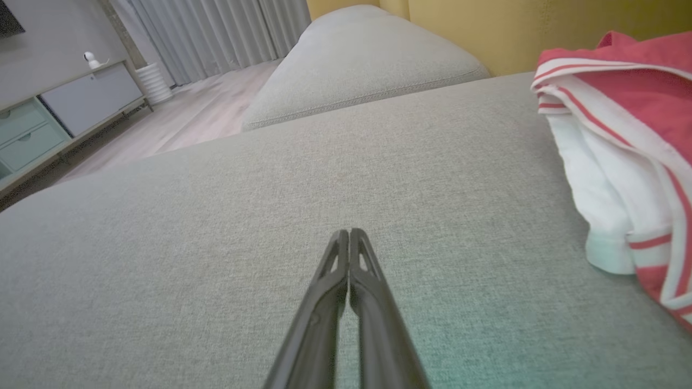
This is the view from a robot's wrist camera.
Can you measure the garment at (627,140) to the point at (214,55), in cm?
402.5 centimeters
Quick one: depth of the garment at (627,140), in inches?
5.5 inches
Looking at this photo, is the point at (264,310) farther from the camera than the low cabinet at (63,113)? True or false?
false
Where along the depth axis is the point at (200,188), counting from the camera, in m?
0.272 meters
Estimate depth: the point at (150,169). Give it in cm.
36.0 centimeters
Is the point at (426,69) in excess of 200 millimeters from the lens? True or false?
true
